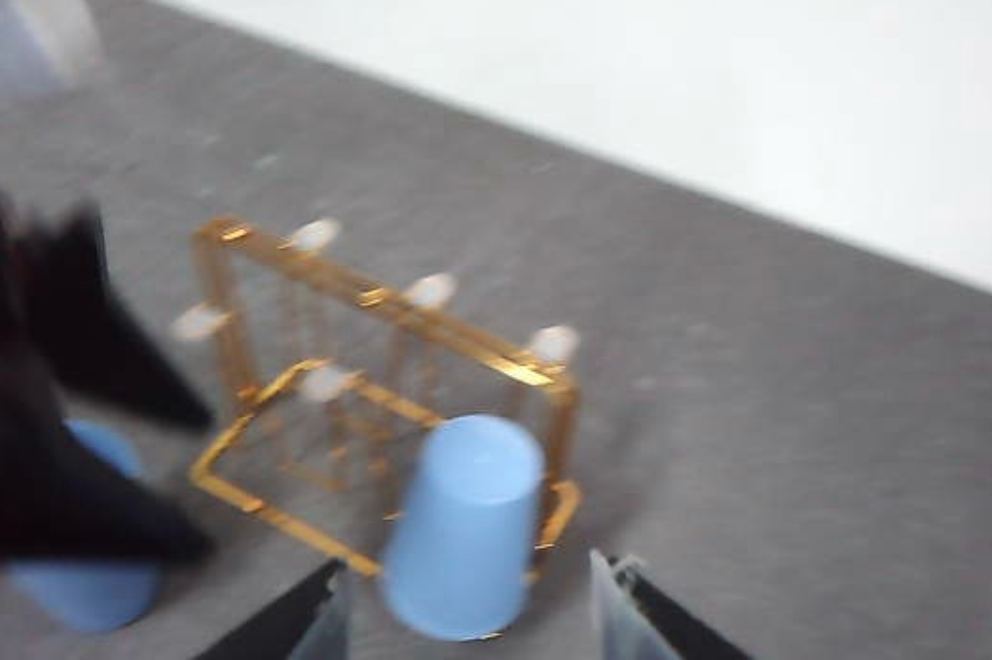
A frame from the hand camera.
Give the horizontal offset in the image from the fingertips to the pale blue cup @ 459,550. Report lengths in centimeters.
left 1.4 centimeters
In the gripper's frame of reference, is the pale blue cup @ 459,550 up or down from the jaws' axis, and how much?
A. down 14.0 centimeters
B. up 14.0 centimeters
A. down 14.0 centimeters
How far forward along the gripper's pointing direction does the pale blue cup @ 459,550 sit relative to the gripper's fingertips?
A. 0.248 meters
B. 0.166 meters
A. 0.248 meters
